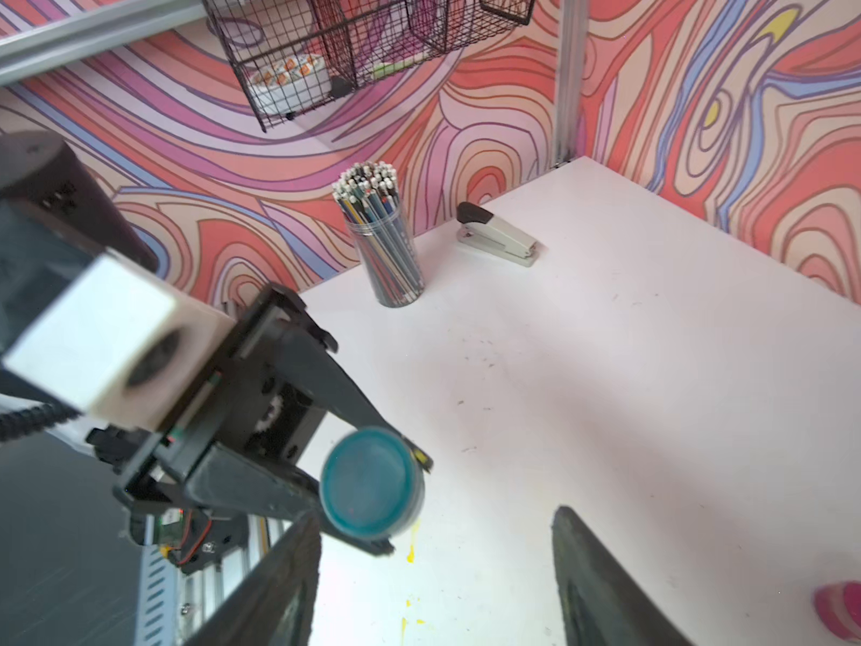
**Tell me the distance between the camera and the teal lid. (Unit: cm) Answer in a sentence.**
From the viewpoint of this photo, the teal lid is 12 centimeters away.

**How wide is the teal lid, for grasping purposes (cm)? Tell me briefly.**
The true width of the teal lid is 3 centimeters.

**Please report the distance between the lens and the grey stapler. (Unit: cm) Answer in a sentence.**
Looking through the camera, the grey stapler is about 59 centimeters away.

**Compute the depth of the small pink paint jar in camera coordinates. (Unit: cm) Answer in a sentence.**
The distance between the lens and the small pink paint jar is 25 centimeters.

